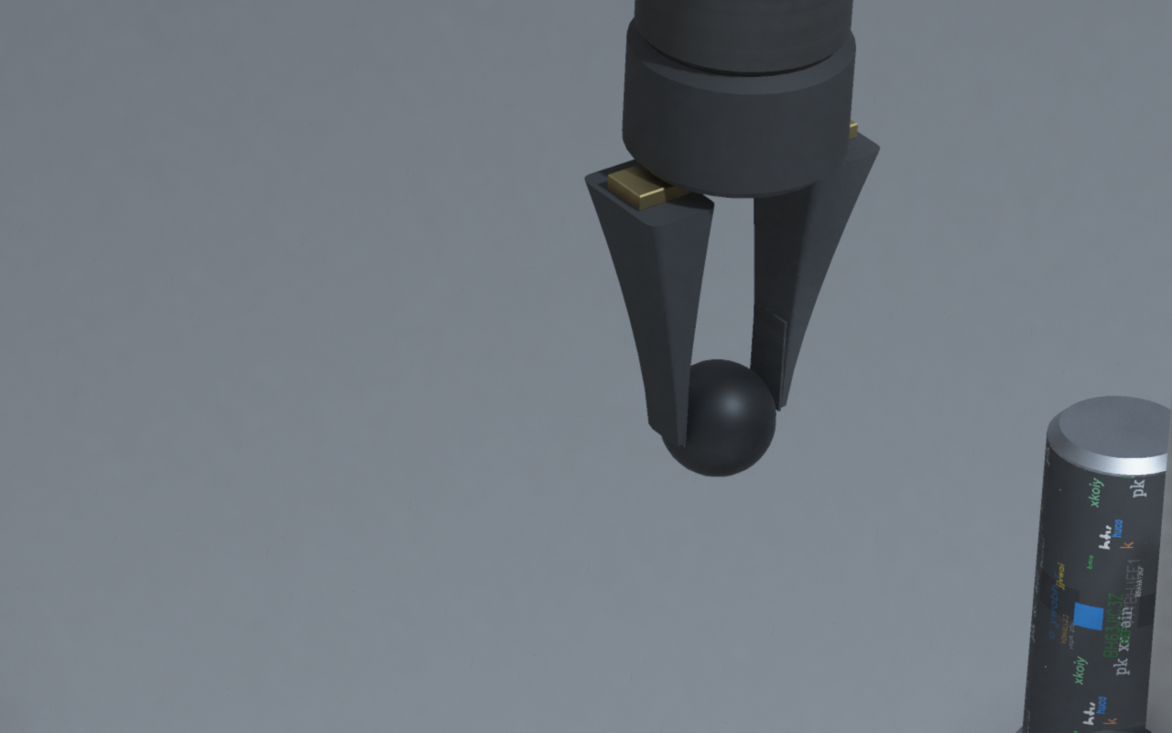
**Estimate the true distance between the spot at pixel 1082,536 and the ball located at 725,420. Answer in centimetres.**
14cm

**What depth would a depth sensor at the camera report for the spot at pixel 1086,187 (centimetres)?**
412cm

**How far off is the spot at pixel 431,689 from the spot at pixel 1055,708 (centimetres)?**
174cm

**what is distance of the ball located at 725,420 to the camera
Answer in centimetres.**
166cm

